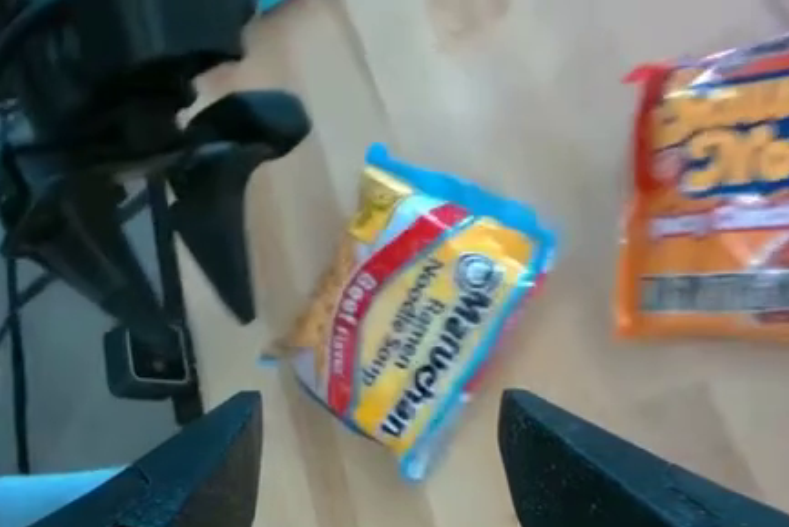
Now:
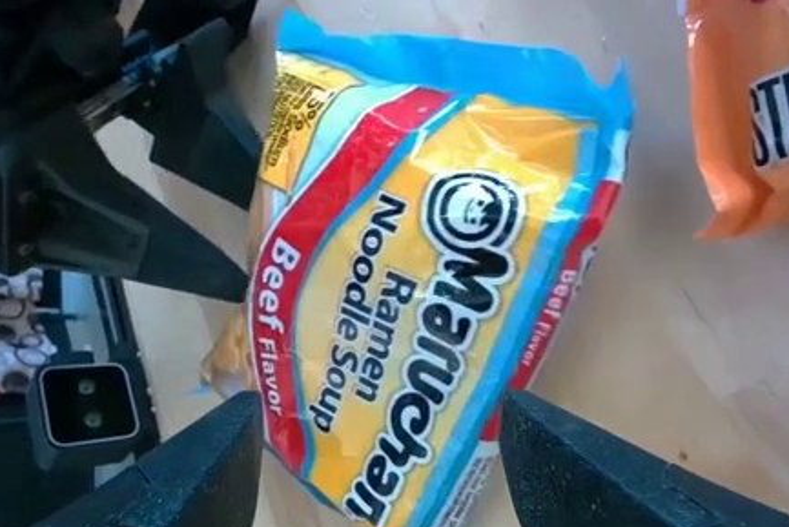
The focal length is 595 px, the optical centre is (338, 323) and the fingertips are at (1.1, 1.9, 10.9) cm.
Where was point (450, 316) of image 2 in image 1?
[459, 324]
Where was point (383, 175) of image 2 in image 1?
[432, 247]
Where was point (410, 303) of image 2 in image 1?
[440, 315]
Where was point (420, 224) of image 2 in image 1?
[450, 276]
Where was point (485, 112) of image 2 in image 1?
[488, 225]
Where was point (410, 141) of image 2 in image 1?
[448, 232]
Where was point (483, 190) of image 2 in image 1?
[486, 264]
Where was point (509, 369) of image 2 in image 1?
[487, 358]
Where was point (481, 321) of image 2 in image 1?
[474, 328]
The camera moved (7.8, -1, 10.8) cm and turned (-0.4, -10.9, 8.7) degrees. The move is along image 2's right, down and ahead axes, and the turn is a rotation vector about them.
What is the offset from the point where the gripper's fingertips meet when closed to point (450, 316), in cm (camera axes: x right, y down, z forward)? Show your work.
Same point in image 1: (459, 324)
Lens distortion: small
With the camera's turn undone = (459, 324) rotated by (0.4, 10.9, -8.7) degrees = (581, 291)
Parallax in x = 581 - 450 = 131 px
Pixels from centre = 581 - 338 = 243 px
Depth = (focal length × move right - pixels from centre × move ahead) / parallax = (595 × 7.8 - 243 × 10.8) / 131 = (4641 - 2624.4) / 131 = 2016.6 / 131 = 15.4 cm
Right of the camera = (x - centre x) × depth / focal length = (450 - 338) × 15.4 / 595 = 2.9 cm
Down from the camera = (y - centre y) × depth / focal length = (316 - 323) × 15.4 / 595 = -0.2 cm
From the fingertips = (right, down, depth) - fingertips = (2.9, -0.2, 15.4) - (1.1, 1.9, 10.9) = (1.8, -2.1, 4.5) cm
Between the fingers? no
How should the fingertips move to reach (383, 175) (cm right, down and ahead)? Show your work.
Same point in image 1: (432, 247)
Lens distortion: small
With the camera's turn undone = (432, 247) rotated by (0.4, 10.9, -8.7) degrees = (539, 216)
Parallax in x = 539 - 383 = 156 px
Pixels from centre = 539 - 338 = 201 px
Depth = (focal length × move right - pixels from centre × move ahead) / parallax = (595 × 7.8 - 201 × 10.8) / 156 = (4641 - 2170.8) / 156 = 2470.2 / 156 = 15.8 cm
Right of the camera = (x - centre x) × depth / focal length = (383 - 338) × 15.8 / 595 = 1.2 cm
Down from the camera = (y - centre y) × depth / focal length = (175 - 323) × 15.8 / 595 = -3.9 cm
From the fingertips = (right, down, depth) - fingertips = (1.2, -3.9, 15.8) - (1.1, 1.9, 10.9) = (0.1, -5.8, 4.9) cm
Between the fingers? no
